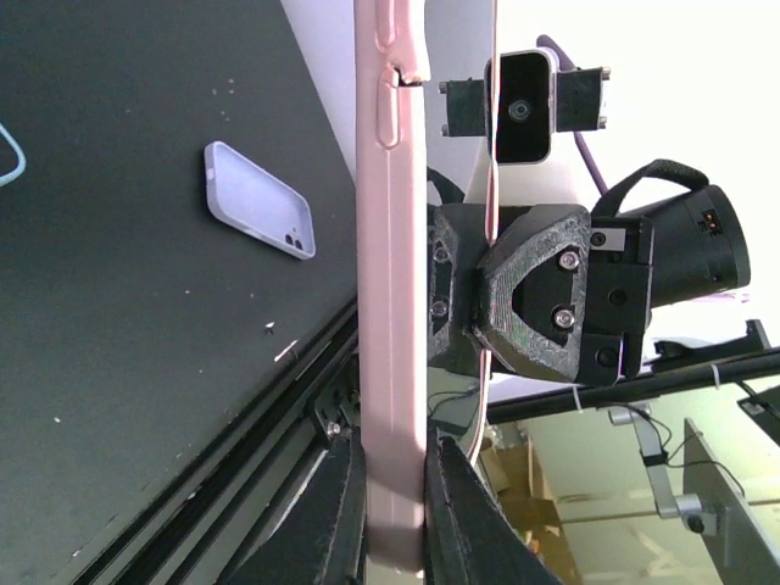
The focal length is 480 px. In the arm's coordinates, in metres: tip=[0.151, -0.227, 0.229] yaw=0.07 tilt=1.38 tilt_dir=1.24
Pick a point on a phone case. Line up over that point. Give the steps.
Phone case: pixel (248, 198)
Spot straight below the gripper: left of the image
Offset right in the image ~ 0.112 m
Offset up in the image ~ 0.319 m
Image right, in the arm's axes = (cos(yaw), sin(yaw)) = (cos(0.07), sin(0.07)) = (0.998, 0.070)
Image up, in the arm's axes = (-sin(yaw), cos(yaw)) = (-0.070, 0.998)
Move = offset right * image right + offset up * image up = 0.112 * (0.998, 0.070) + 0.319 * (-0.070, 0.998) = (0.089, 0.326) m
Goal = tip + move = (0.151, -0.227) + (0.089, 0.326) = (0.240, 0.099) m
Length of the move = sqrt(0.089**2 + 0.326**2) = 0.338 m
Lined up to begin with (within 0.02 m)? 0.338 >= 0.02, so no
